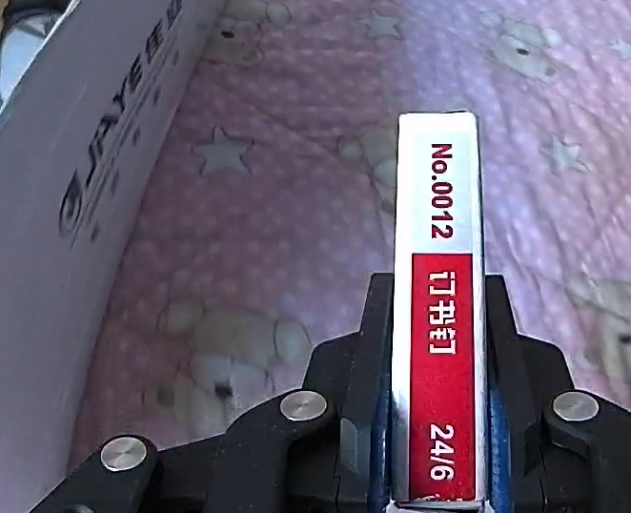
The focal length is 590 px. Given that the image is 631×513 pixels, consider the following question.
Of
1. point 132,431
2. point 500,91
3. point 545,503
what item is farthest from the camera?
point 500,91

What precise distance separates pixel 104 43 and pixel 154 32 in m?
0.04

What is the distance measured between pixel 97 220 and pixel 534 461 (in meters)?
0.15

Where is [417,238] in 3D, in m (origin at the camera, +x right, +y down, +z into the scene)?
(0.017, -0.003, 0.096)

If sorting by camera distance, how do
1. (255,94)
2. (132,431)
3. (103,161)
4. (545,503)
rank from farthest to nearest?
(255,94), (132,431), (103,161), (545,503)

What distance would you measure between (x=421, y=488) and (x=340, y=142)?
0.21 metres

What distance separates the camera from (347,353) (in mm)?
97

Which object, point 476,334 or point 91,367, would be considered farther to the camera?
point 91,367

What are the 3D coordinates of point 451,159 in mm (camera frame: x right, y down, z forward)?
(24, -17, 99)

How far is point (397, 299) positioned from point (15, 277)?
92mm

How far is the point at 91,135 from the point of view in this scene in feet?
0.52

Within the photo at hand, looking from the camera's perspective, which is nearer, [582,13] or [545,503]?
[545,503]

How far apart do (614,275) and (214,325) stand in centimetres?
18.6

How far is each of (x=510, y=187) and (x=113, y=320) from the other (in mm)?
193

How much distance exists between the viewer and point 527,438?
77 mm

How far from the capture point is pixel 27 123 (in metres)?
0.12

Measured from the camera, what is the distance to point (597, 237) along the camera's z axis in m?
0.27

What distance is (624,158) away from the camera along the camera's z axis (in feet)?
0.97

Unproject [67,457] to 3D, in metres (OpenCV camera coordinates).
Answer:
(-0.091, 0.074, 0.191)

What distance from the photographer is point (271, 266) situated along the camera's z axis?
0.24 m

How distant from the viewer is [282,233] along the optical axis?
9.86 inches

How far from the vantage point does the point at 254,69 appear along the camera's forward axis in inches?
11.41
